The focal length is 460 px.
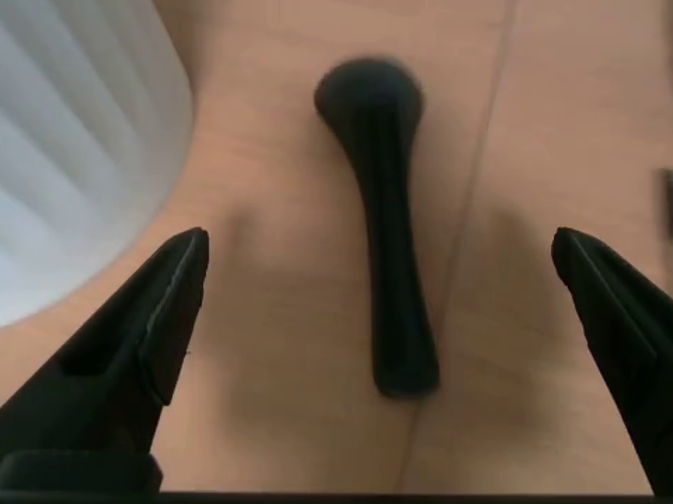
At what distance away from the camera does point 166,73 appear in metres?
0.193

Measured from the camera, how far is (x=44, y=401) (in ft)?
0.244

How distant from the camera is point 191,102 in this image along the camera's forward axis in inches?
8.29

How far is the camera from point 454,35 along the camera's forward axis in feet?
0.688

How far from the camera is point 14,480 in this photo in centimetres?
6.0

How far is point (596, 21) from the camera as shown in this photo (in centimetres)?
20.7

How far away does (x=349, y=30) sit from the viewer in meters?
0.213

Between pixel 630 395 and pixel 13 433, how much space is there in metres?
0.112

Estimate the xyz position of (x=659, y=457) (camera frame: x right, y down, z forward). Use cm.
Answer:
(6.3, 4.0, 8.7)

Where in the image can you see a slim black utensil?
(387, 322)

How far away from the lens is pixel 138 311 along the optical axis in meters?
0.093

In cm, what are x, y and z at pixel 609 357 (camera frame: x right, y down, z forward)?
(6.1, 2.4, 10.1)
